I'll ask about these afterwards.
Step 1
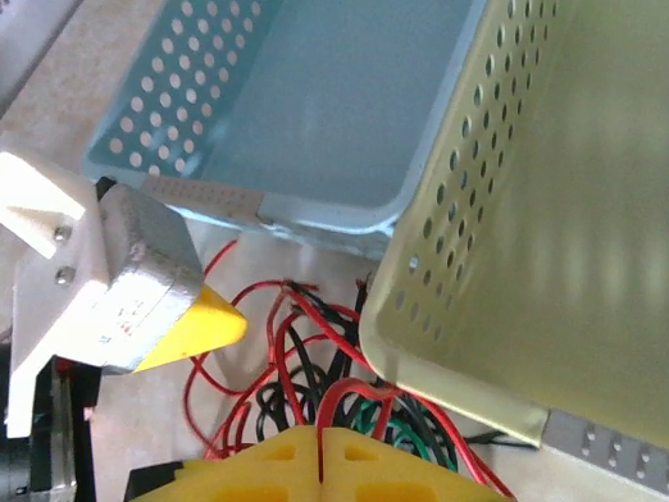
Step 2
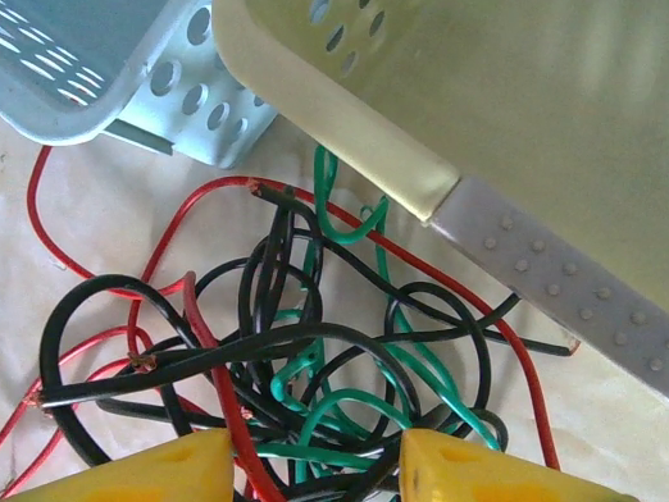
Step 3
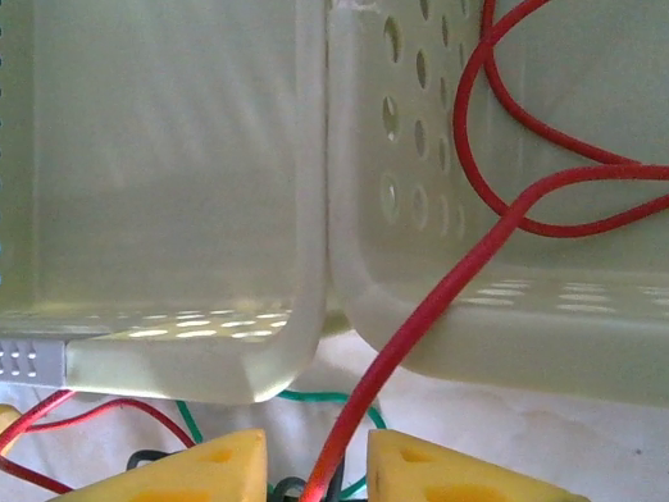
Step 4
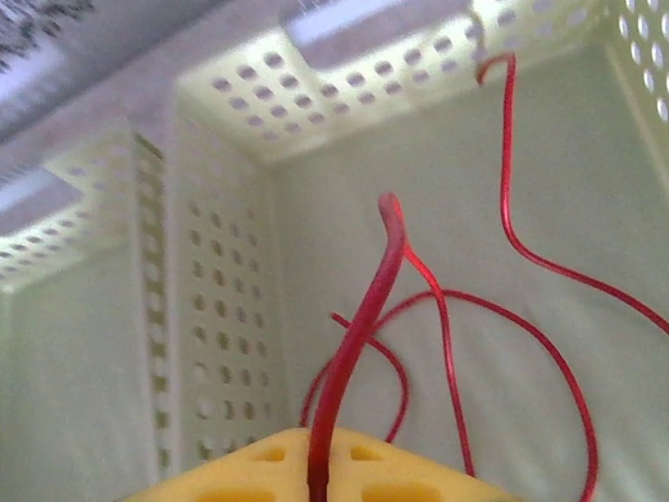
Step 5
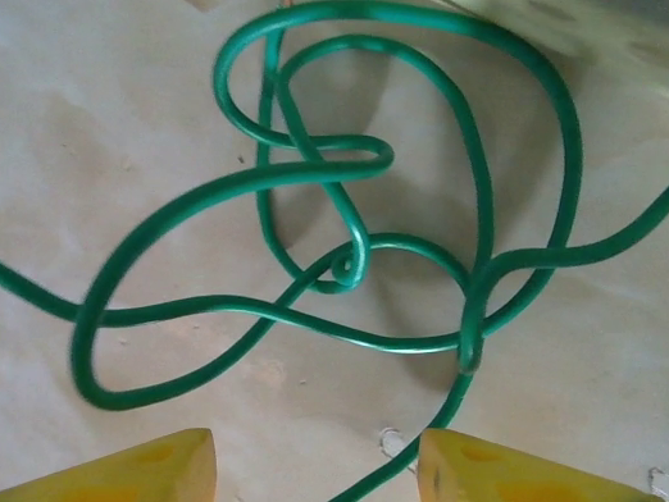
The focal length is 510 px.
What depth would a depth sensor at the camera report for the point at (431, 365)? 10.5 centimeters.
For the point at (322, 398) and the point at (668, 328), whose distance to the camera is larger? The point at (322, 398).
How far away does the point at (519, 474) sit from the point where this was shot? 7.2 centimeters.
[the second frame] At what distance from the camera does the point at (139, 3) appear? 20.1 centimeters.
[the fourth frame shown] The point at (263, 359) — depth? 24.3 centimeters.
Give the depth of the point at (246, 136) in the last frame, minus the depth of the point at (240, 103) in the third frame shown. -8.1 centimeters.
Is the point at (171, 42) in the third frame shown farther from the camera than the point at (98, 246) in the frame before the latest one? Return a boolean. False
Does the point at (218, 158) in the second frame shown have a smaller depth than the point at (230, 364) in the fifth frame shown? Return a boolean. False
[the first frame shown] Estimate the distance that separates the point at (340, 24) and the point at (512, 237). 20.5 centimeters.
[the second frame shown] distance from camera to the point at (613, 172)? 16.0 centimeters.
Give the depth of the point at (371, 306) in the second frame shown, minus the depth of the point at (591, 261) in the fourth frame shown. -4.3 centimeters.
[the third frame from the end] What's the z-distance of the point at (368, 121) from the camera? 8.6 centimeters.
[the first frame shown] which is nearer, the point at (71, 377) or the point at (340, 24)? The point at (71, 377).
